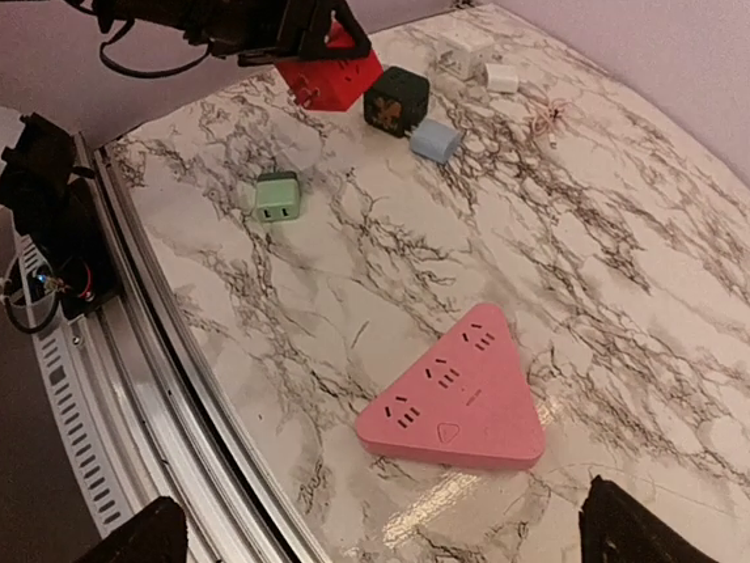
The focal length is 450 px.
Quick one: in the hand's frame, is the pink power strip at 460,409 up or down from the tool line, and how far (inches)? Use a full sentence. For the arm to point straight at the pink power strip at 460,409, its up/down shift in gripper coordinates is 4.6 in down.
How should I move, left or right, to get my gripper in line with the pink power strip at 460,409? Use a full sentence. To grasp the pink power strip at 460,409, the jaws have to slide right.
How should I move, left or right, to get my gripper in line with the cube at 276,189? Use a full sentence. To grasp the cube at 276,189, the jaws have to slide left.
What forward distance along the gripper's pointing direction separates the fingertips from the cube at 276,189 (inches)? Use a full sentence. In the gripper's forward direction, the gap from the tips to the cube at 276,189 measures 14.5 in.
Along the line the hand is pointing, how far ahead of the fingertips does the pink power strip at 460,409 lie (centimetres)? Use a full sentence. Measured along the approach axis, the fingertips are short of the pink power strip at 460,409 by 18.1 cm.
